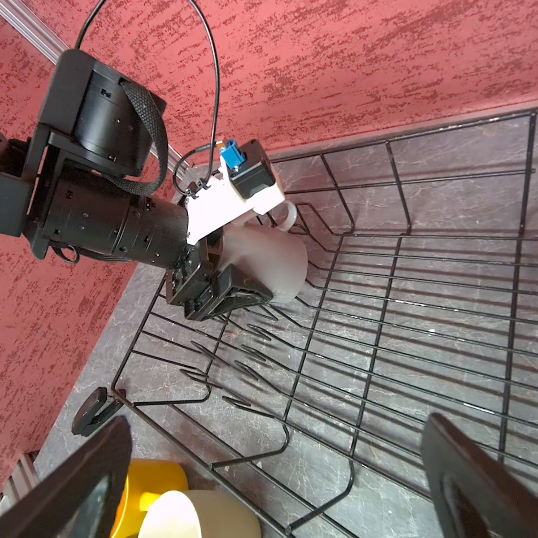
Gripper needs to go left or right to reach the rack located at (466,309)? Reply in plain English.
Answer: Confirmed: right.
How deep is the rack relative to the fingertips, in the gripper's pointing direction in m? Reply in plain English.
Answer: Estimated 0.194 metres.
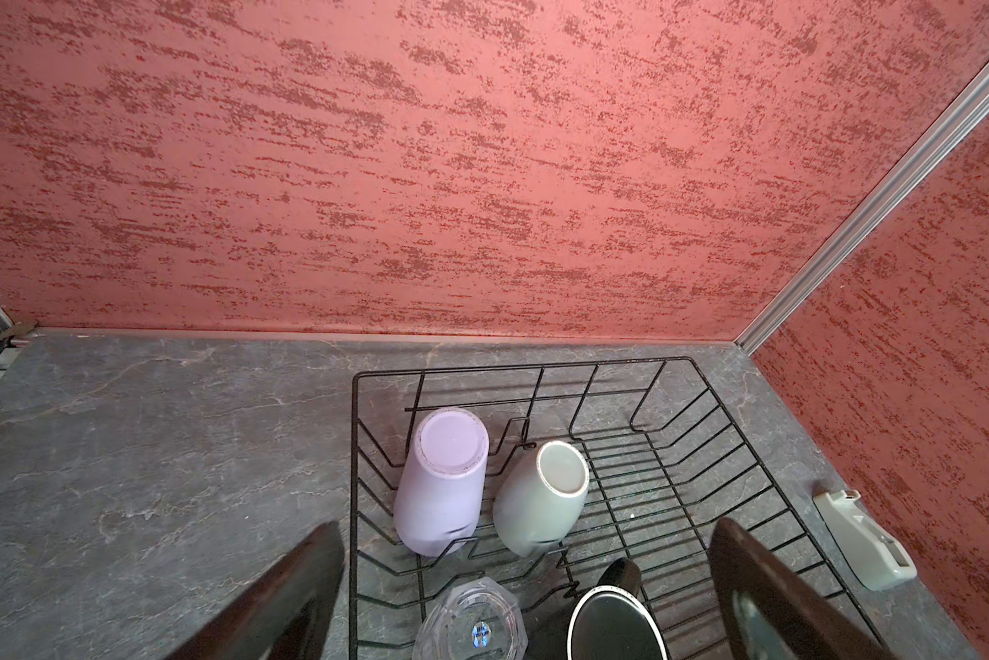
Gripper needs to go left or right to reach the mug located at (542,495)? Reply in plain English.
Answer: Confirmed: right.
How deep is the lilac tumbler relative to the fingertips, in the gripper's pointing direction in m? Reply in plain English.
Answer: Estimated 0.138 metres.
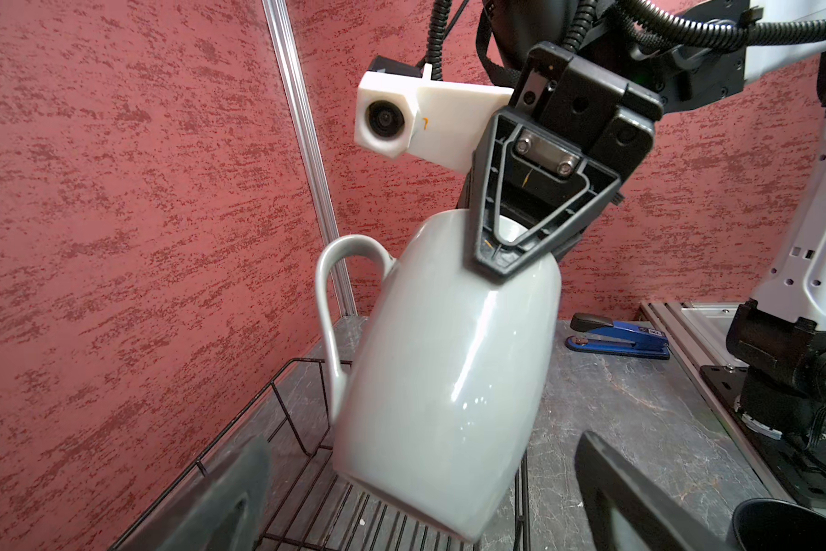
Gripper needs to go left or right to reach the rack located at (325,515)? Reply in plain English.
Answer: Confirmed: left.
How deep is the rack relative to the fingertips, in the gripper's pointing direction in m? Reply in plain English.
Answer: Estimated 0.145 metres.
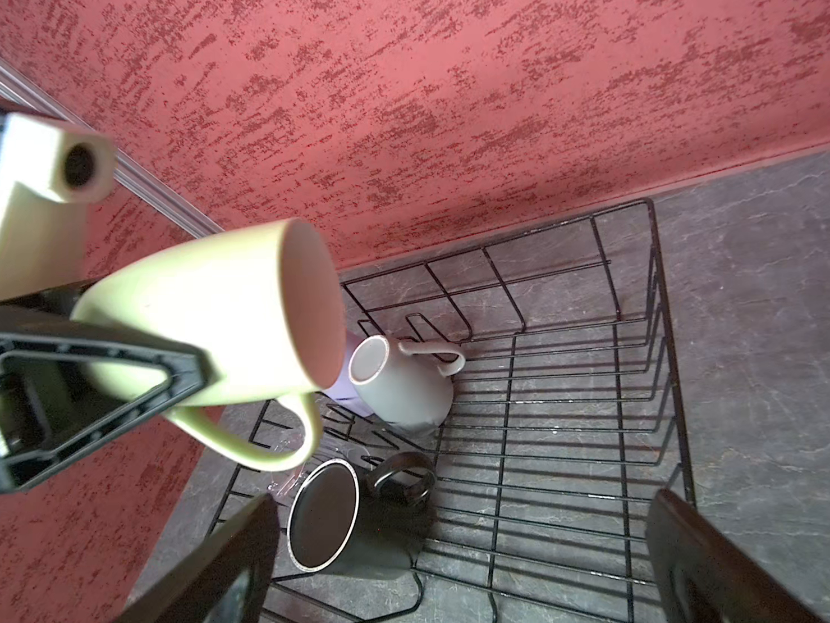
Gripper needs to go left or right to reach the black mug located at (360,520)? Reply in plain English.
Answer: Confirmed: left.
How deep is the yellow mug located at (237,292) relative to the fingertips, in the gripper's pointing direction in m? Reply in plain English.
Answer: Estimated 0.078 metres.
